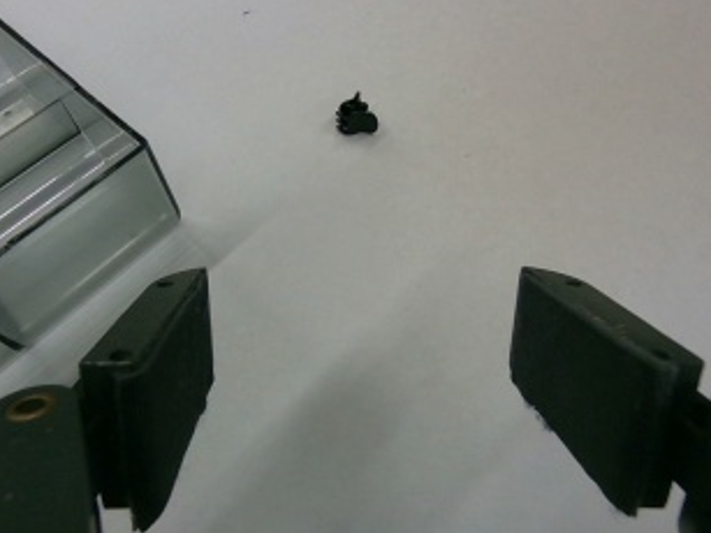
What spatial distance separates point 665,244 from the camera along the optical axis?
165mm

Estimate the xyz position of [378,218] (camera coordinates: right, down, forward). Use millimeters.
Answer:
(7, -16, 168)

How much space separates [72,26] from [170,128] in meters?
0.084

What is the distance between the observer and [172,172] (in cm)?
17.6

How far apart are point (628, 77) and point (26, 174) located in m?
0.231

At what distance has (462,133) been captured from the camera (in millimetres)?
186

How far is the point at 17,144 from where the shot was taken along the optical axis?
7.04 inches

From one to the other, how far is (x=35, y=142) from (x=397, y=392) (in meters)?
0.160

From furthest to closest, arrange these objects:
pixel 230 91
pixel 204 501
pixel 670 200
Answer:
1. pixel 230 91
2. pixel 670 200
3. pixel 204 501

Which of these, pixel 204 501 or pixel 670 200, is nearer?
pixel 204 501

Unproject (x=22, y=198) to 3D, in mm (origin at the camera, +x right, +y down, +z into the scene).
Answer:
(-118, -24, 169)

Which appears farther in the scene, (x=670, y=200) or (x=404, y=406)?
(x=670, y=200)

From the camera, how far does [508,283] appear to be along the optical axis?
0.515 ft

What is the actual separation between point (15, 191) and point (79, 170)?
0.92 inches

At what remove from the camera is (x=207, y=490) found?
0.126 metres

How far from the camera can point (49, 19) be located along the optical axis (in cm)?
21.7

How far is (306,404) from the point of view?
138mm

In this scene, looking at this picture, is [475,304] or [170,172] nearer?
[475,304]

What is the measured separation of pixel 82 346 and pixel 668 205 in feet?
0.631

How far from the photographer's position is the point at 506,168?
0.588 feet

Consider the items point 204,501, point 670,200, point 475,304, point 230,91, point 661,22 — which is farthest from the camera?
point 661,22

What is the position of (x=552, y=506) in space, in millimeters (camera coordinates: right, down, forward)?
(49, 60, 127)

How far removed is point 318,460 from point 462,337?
5.3 cm
